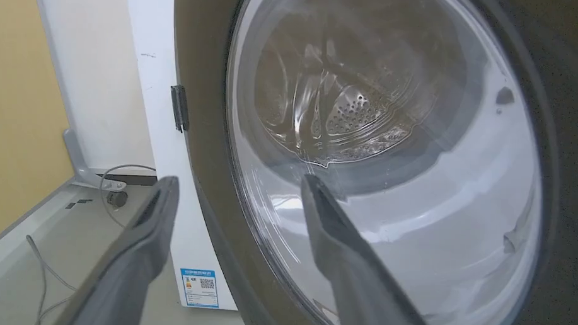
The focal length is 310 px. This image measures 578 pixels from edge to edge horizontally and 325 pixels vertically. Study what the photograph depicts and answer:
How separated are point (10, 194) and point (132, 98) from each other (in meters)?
0.457

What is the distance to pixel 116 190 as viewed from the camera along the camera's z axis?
1.011m

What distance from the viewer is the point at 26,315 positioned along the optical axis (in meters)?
0.613

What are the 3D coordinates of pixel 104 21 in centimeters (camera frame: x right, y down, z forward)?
(-55.3, -42.8, 85.7)

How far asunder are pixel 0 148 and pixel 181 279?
0.646 m

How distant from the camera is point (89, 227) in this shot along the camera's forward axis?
0.902 metres

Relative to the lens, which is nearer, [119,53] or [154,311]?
[154,311]

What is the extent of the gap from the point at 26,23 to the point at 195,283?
0.876m

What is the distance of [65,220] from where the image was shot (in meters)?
0.929

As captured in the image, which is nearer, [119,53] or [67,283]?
[67,283]

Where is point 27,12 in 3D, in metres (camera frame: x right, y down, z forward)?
(-0.748, -0.437, 0.773)

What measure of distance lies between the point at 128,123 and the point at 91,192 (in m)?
0.331

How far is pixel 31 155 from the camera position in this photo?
32.58 inches

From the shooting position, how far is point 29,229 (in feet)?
2.767

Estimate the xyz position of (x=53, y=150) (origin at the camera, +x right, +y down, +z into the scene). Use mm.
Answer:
(-775, -39, 913)

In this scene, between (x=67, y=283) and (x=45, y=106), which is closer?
(x=67, y=283)

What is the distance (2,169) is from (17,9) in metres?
0.448

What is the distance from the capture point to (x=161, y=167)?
1.528 feet

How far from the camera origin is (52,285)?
0.695 metres

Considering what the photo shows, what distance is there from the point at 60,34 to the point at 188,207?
31.78 inches

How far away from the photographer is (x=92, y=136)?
1.025m
